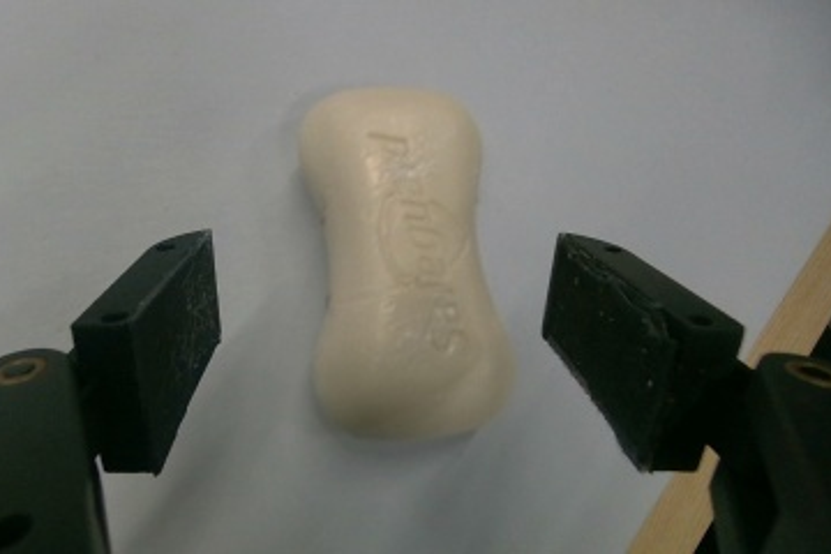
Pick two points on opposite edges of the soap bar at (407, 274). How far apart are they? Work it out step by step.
Physical size ≈ 8.9 cm
Endpoints: (396, 89), (418, 437)
Size in pixels = sqrt((418 - 396)^2 + (437 - 89)^2) = 349 px
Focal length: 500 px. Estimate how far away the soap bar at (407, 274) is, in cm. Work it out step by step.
Depth = focal length * physical size / size in pixels = 500 * 8.9 / 349 = 12.8 cm
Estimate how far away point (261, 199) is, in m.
0.15
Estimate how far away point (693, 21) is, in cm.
19.3
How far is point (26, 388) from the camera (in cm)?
6.7
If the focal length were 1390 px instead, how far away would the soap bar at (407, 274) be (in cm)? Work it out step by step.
Depth = focal length * physical size / size in pixels = 1390 * 8.9 / 349 = 35.4 cm
